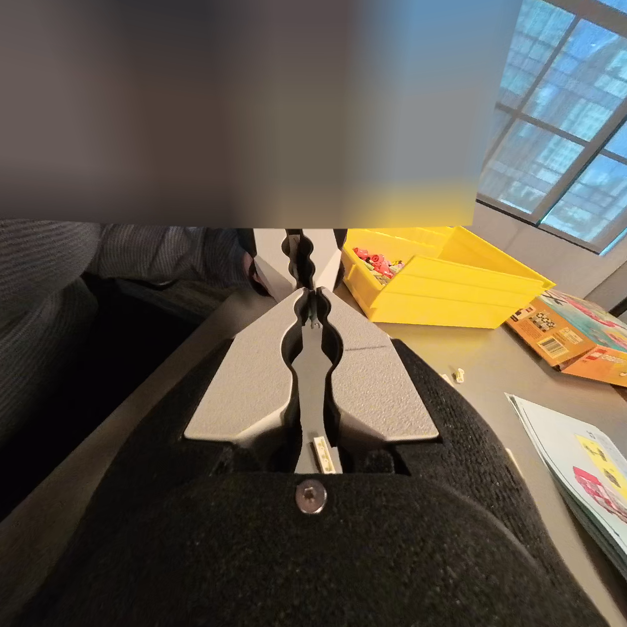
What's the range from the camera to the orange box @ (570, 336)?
0.384 m
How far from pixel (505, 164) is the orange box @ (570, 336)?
2.895 m
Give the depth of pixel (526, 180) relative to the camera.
2.490 m
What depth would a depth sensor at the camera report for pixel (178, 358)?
0.201 m
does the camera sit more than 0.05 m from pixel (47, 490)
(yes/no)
Yes
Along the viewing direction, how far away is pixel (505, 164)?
2.463 m
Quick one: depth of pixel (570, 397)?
0.353 m
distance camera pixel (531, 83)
2.156 m
